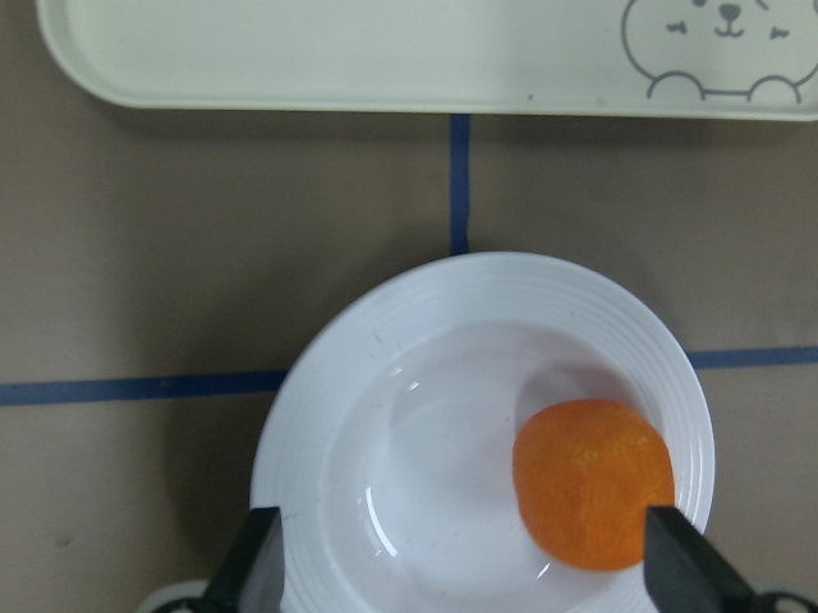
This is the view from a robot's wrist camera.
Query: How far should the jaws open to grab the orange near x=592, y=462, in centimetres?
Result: My estimate is 6.7 cm.
